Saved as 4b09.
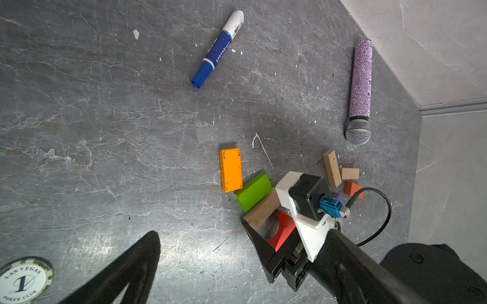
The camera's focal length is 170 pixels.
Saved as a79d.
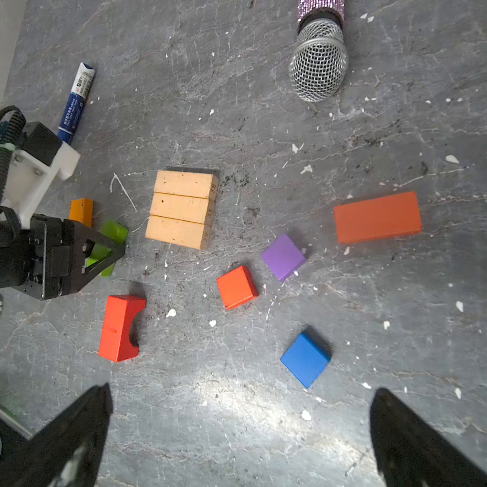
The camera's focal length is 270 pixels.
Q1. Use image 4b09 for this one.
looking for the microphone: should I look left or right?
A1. right

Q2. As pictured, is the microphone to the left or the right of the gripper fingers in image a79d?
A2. right

